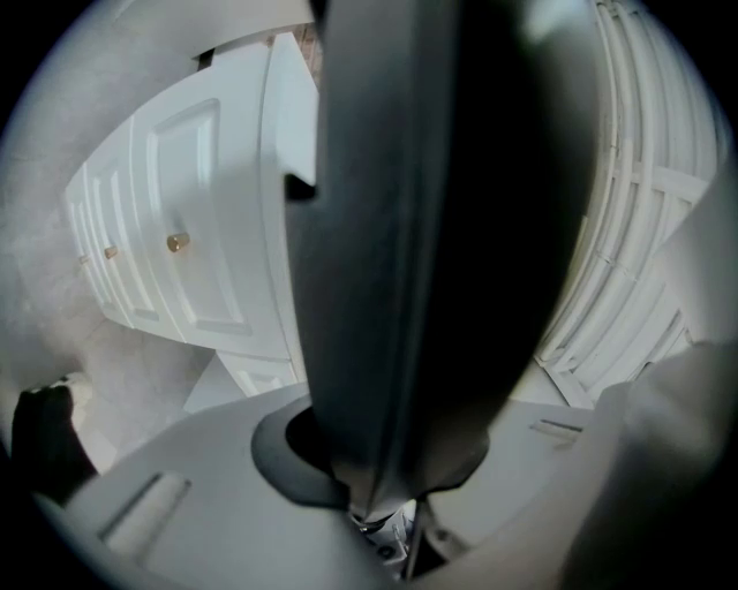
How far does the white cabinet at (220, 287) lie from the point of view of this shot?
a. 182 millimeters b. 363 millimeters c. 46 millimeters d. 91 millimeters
a
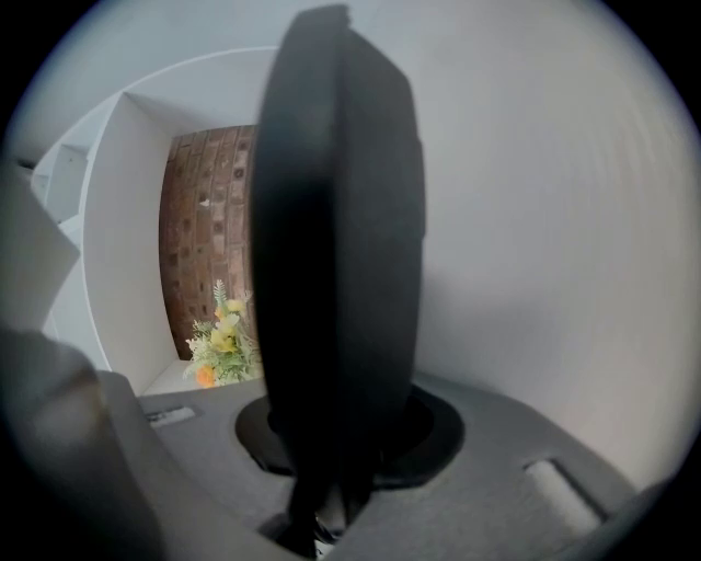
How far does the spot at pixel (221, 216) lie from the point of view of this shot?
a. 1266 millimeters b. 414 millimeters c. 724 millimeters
b
